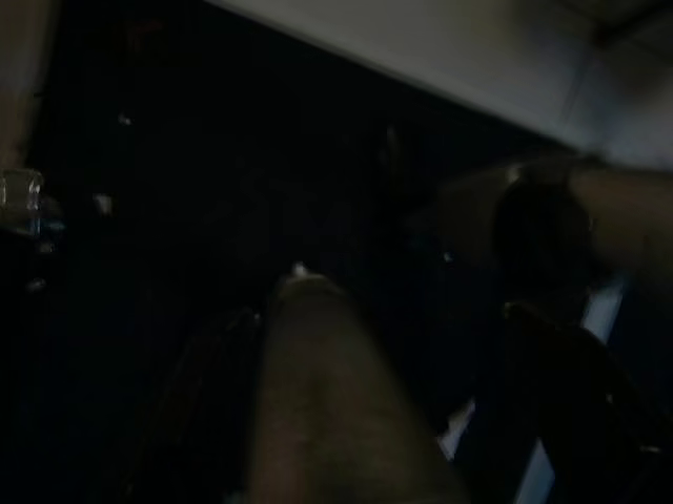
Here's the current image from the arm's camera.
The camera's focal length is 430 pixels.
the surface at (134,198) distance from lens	40 cm
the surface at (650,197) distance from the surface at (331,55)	31 cm
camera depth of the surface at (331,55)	42 cm
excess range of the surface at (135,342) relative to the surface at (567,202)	19 cm
